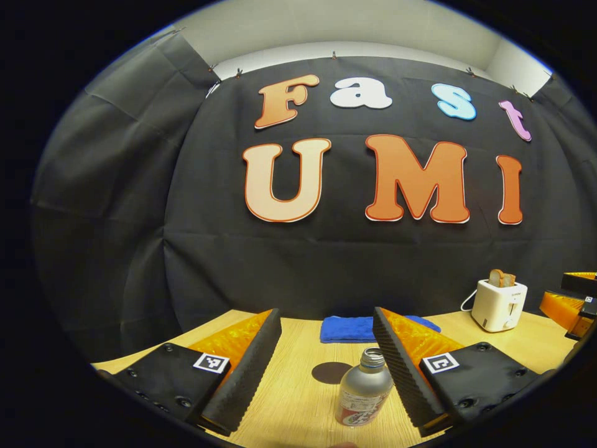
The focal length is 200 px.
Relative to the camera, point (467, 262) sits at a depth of 46 cm.
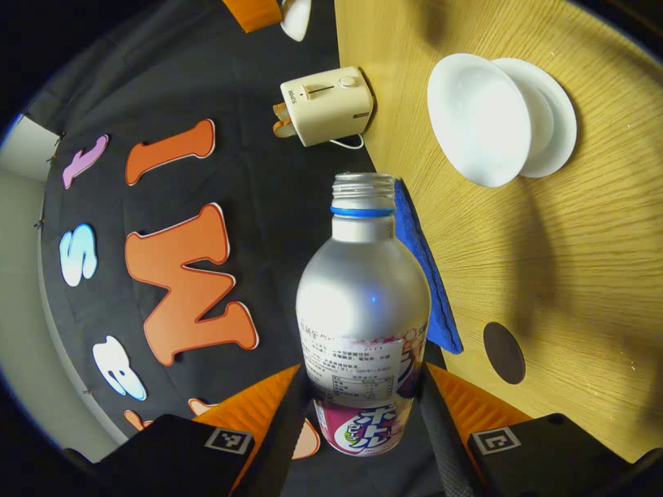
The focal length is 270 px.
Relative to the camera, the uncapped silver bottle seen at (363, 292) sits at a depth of 9 cm.
